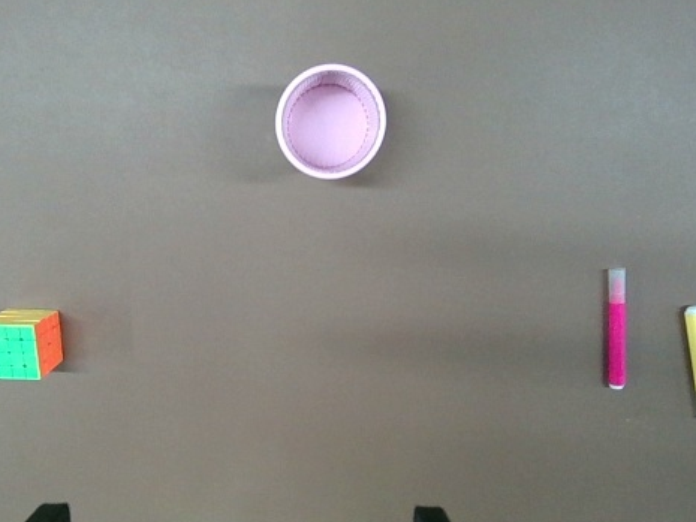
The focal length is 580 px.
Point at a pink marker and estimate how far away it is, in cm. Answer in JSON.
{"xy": [617, 346], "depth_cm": 59.9}
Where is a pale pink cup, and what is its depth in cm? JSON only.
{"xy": [328, 121], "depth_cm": 55.0}
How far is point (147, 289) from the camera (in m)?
0.62
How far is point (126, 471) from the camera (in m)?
0.69
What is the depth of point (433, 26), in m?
0.53
